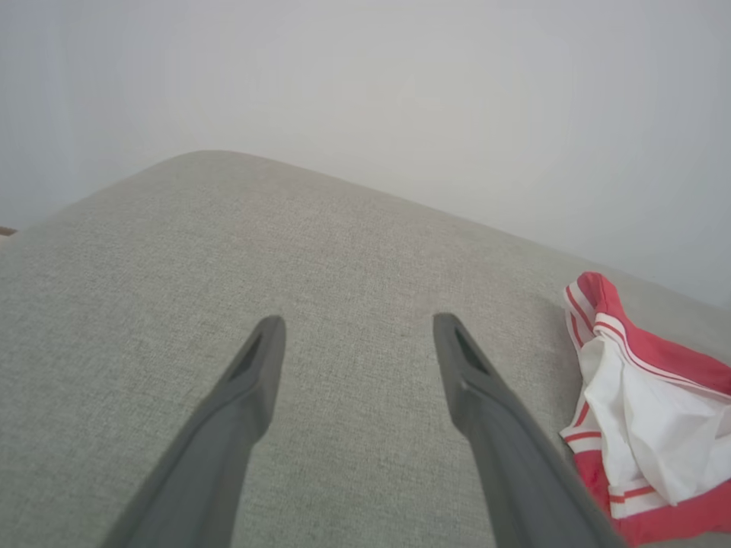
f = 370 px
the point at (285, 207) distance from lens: 0.39 metres
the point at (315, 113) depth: 0.65 metres
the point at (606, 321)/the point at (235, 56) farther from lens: The point at (235, 56)
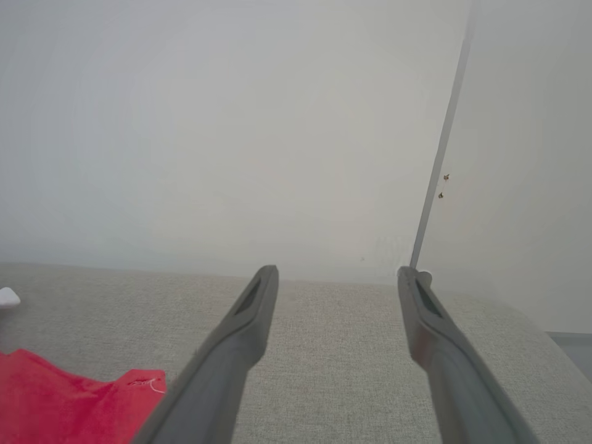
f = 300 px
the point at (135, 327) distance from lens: 0.33 metres
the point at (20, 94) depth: 0.52 metres
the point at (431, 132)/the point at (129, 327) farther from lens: The point at (431, 132)
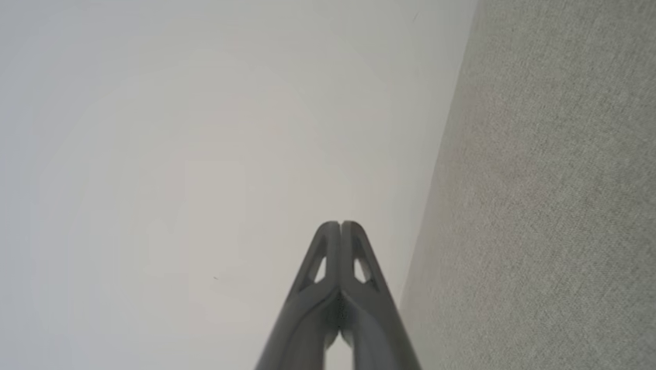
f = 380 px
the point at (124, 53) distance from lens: 0.50 metres
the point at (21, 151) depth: 0.56 metres
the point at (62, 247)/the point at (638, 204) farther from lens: The point at (62, 247)
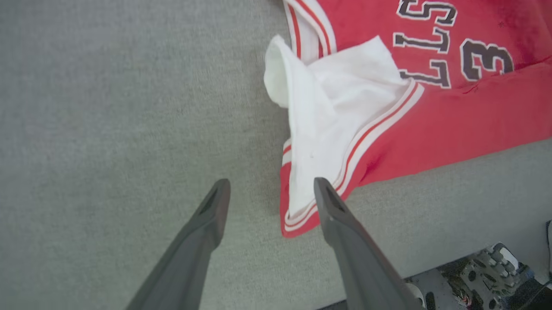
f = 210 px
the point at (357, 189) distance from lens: 0.20 metres
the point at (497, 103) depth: 0.22 metres
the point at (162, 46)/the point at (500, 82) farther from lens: The point at (500, 82)
